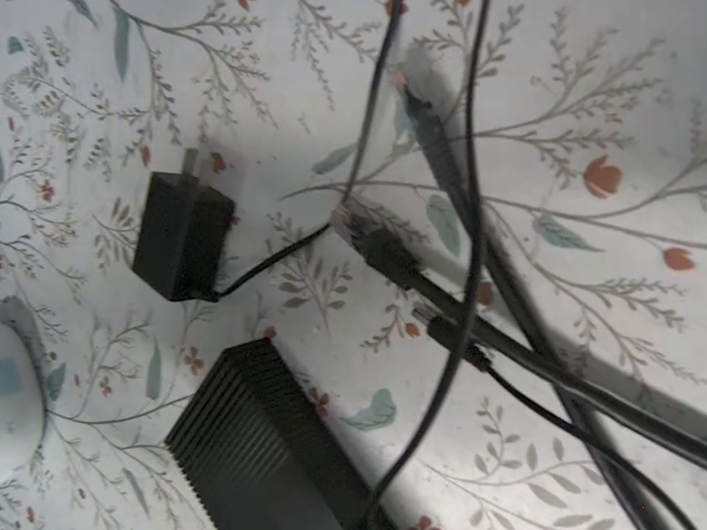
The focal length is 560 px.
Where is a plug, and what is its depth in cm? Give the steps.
Pixel: (188, 211)
Opposite edges: (142, 217), (226, 233)
Size in pixels = √((226 - 142)² + (233 - 217)²) = 86 px
Physical size ≈ 4.0 cm
Distance = focal length × physical size / size in pixels = 560 × 4.0 / 86 = 26.0 cm
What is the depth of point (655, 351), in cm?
16.8
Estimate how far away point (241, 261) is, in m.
0.269
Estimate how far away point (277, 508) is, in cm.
23.0
